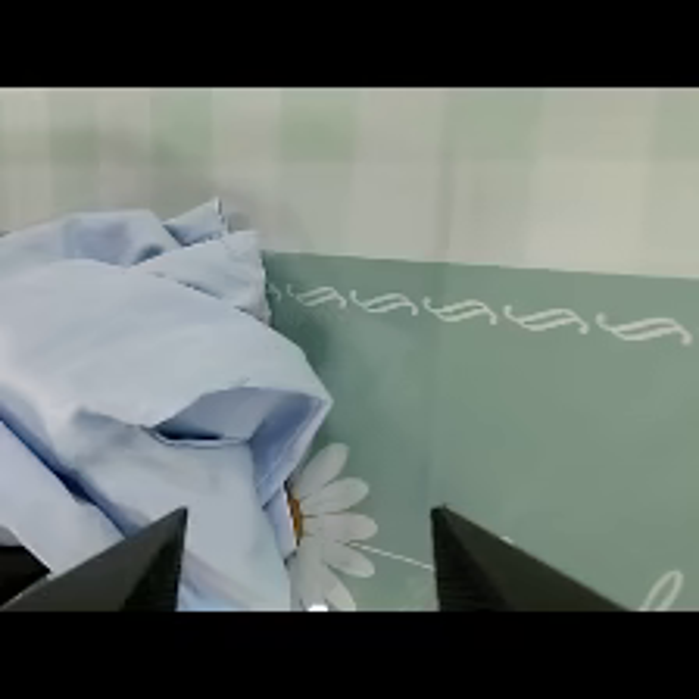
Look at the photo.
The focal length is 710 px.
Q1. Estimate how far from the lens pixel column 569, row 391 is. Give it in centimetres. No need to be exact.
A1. about 28cm

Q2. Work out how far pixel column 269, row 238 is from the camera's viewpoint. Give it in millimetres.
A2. about 347mm

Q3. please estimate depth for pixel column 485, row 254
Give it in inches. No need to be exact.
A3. about 11in

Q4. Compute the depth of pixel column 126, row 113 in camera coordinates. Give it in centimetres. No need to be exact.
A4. about 38cm

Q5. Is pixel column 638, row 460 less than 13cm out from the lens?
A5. no

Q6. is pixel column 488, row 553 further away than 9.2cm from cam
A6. yes

